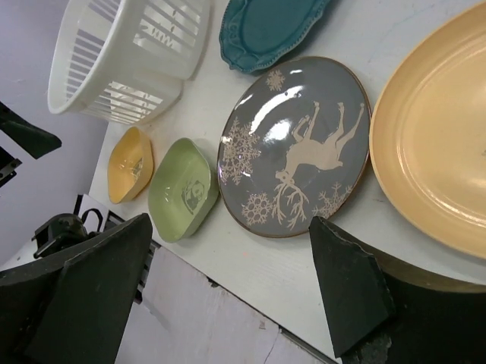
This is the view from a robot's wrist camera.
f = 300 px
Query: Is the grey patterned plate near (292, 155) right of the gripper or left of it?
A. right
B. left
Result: A
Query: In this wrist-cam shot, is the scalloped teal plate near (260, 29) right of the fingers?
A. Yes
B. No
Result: A
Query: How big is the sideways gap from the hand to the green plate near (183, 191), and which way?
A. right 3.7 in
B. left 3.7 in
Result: B
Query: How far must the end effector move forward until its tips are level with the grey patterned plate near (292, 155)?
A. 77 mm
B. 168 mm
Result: B
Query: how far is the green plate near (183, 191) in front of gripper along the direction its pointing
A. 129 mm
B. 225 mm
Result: B
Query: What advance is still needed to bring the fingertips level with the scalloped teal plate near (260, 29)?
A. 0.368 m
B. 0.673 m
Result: A
